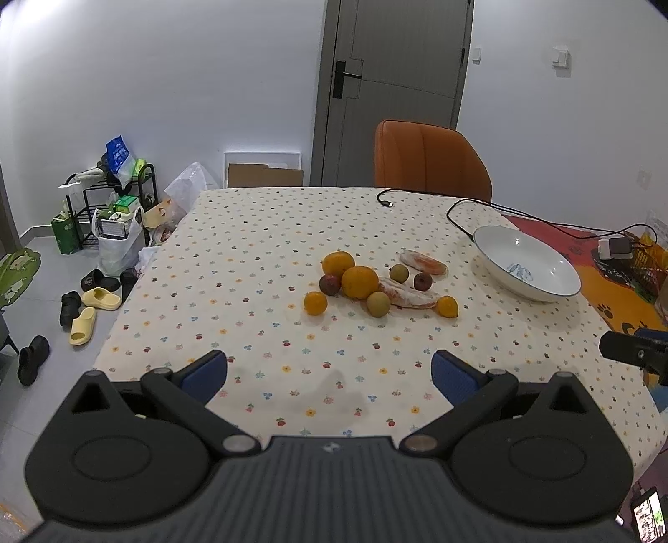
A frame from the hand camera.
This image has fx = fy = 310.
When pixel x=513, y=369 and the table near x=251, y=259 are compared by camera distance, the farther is the table near x=251, y=259.
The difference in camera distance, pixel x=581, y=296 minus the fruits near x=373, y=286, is three inches.
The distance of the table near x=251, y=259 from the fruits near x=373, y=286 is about seven inches.
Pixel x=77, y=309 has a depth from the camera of forty-five inches.
